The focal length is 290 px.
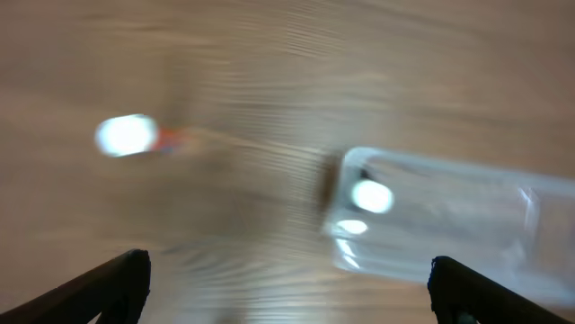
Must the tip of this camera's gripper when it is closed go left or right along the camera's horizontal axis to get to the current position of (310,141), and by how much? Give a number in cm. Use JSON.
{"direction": "right", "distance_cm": 2.9}

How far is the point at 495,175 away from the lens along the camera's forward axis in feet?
1.372

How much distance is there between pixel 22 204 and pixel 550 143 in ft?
2.407

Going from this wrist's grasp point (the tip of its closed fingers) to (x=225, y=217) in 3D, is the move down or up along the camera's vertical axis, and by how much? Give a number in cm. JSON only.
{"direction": "down", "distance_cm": 3.9}

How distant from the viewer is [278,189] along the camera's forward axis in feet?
1.302

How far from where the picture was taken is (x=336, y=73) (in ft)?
1.302

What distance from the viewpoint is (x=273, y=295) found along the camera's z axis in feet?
1.317

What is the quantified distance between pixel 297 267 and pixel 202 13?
0.364 metres

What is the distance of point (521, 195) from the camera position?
0.422 meters

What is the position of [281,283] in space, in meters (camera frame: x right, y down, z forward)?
(-0.011, 0.165, 0.402)

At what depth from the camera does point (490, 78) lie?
16.22 inches

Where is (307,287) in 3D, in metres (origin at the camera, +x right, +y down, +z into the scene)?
(0.025, 0.173, 0.404)

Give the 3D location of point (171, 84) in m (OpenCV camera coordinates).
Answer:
(-0.156, -0.104, 0.382)

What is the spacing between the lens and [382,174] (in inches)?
16.00

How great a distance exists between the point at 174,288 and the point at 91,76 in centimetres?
29.9

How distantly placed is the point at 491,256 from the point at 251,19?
1.571 ft

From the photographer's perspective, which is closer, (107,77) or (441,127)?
(107,77)

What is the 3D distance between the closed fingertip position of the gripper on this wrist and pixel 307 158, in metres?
0.307

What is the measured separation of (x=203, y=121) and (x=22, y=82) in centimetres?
23.3

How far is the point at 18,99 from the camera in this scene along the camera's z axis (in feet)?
1.216

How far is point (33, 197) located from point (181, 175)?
0.191 metres

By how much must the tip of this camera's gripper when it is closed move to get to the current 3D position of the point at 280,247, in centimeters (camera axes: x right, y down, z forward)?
(-1.1, 8.1, 30.5)

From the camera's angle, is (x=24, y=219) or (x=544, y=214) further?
(x=544, y=214)

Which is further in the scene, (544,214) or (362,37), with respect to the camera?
(544,214)

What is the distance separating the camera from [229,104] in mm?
388
